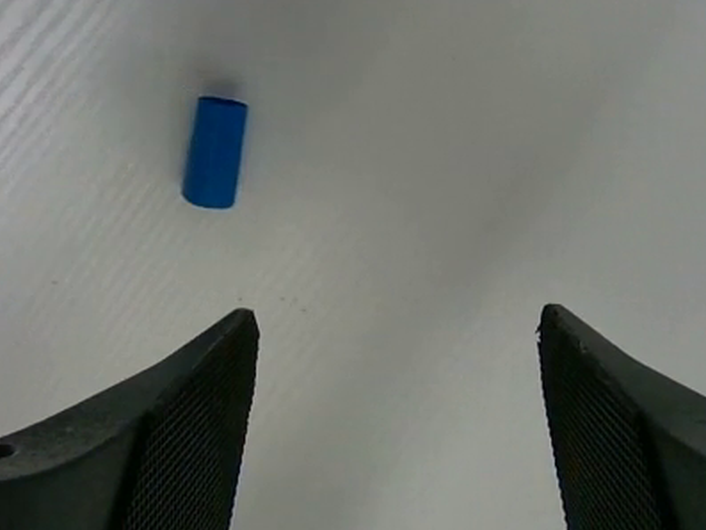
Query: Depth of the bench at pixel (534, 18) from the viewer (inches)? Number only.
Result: 8.8
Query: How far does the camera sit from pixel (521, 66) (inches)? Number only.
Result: 9.0
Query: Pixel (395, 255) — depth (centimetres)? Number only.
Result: 24.4
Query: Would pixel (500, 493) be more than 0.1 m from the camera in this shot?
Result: yes
